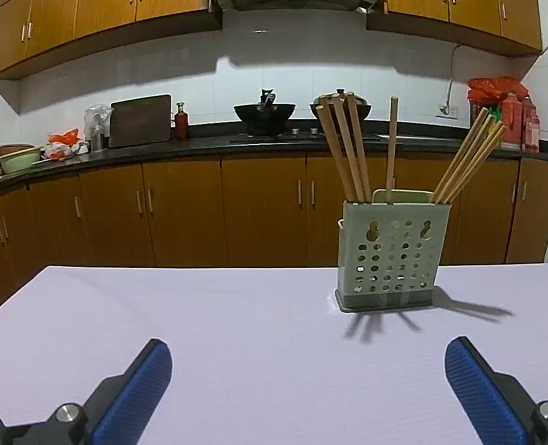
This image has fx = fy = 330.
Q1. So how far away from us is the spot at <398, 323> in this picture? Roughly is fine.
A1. about 379 mm

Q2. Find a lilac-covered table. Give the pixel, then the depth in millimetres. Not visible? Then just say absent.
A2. <256, 385>, 294 mm

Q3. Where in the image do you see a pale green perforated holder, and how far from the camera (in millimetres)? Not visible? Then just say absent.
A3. <389, 254>, 387 mm

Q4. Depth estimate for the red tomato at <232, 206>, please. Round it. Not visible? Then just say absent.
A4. absent

